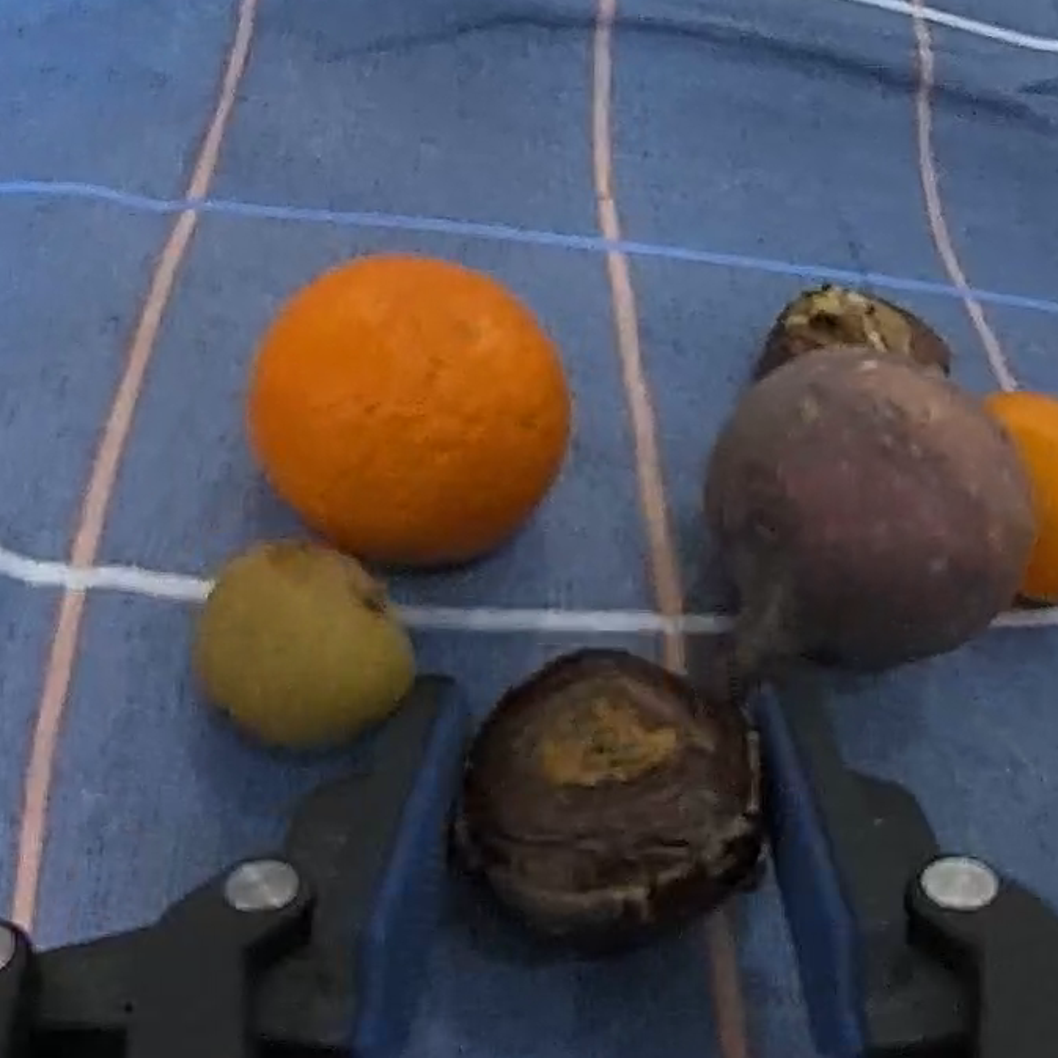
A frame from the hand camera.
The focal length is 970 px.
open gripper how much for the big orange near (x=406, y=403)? ~4.5 centimetres
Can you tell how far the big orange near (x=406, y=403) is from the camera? ~12.1 centimetres
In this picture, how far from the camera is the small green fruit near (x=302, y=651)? ~10.9 centimetres
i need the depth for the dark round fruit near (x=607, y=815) ~10.0 centimetres
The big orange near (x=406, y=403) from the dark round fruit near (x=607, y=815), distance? ~5.7 centimetres
